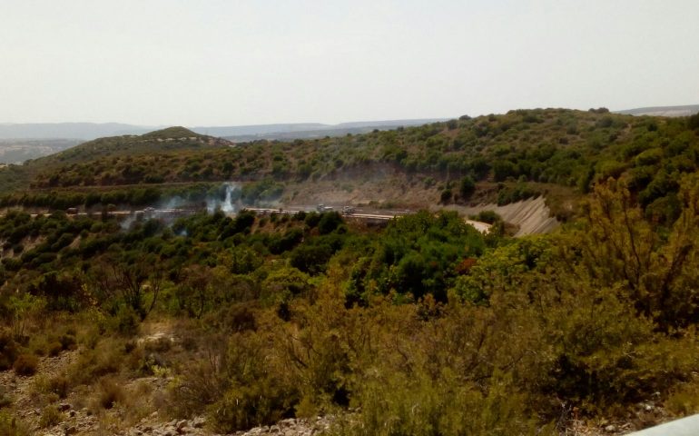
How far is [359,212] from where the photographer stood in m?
46.5

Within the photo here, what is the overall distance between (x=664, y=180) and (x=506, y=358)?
16.6 m

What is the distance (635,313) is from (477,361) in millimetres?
3068

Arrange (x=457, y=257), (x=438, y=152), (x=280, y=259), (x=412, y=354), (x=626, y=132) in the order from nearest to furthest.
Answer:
(x=412, y=354)
(x=457, y=257)
(x=280, y=259)
(x=626, y=132)
(x=438, y=152)

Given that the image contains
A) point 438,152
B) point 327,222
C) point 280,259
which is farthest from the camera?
point 438,152

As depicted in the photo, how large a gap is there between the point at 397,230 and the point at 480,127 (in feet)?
162

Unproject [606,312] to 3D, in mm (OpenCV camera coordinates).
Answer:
(3266, 1204, 6613)

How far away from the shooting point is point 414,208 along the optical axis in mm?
51250

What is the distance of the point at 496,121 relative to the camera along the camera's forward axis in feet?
234

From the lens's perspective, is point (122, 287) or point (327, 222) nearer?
point (122, 287)

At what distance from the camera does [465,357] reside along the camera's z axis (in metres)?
6.35

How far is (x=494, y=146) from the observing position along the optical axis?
5897cm

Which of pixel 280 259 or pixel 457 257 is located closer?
pixel 457 257

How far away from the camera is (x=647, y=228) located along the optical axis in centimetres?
849

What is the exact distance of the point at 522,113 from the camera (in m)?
72.3

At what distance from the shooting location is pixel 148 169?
6975 centimetres

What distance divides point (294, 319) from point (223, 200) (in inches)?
2033

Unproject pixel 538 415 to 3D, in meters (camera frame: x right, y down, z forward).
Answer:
(2.20, 2.29, 6.05)

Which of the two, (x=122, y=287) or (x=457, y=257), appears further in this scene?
(x=122, y=287)

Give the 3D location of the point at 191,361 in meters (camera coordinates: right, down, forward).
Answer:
(-3.28, 2.96, 10.79)

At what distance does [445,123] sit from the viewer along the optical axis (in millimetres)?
78812

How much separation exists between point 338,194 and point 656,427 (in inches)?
2337

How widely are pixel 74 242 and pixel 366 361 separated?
46.7m
